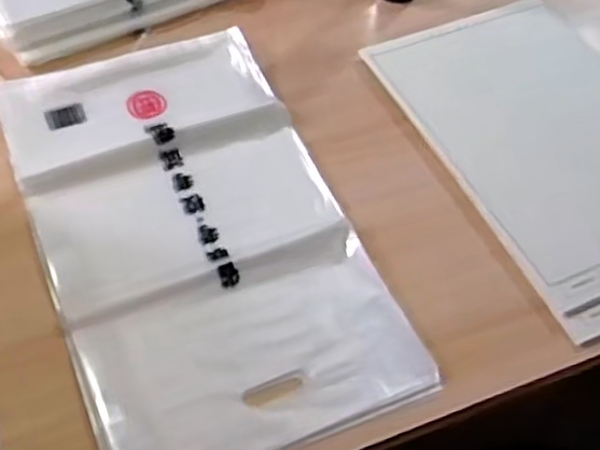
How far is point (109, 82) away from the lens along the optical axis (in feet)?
2.65

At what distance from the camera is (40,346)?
2.085 ft

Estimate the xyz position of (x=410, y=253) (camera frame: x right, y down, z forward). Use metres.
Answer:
(0.104, 0.026, 0.711)

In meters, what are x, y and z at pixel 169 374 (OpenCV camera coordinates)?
(-0.110, 0.126, 0.631)

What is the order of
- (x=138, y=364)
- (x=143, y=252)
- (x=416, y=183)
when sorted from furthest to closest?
1. (x=416, y=183)
2. (x=143, y=252)
3. (x=138, y=364)

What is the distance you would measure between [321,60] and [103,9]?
0.26 meters

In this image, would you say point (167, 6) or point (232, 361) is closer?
point (232, 361)

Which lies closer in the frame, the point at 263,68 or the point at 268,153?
the point at 268,153

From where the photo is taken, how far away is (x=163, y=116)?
2.608 feet

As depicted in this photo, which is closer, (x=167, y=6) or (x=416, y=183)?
(x=416, y=183)

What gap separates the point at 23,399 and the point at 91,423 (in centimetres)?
6.1

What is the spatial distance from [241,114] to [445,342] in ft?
1.03

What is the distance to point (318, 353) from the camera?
2.157ft

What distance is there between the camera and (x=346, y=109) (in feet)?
2.70

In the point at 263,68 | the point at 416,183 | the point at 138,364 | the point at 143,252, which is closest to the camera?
the point at 138,364

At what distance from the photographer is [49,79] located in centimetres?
79.6

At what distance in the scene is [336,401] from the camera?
2.087ft

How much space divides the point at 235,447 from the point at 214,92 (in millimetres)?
388

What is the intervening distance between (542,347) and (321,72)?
379 millimetres

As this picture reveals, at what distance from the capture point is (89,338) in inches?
25.12

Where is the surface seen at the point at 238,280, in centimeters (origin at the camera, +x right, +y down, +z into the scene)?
(-5.7, 5.1, 69.0)

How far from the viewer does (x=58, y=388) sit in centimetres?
61.8

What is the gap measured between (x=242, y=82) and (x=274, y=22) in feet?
0.38
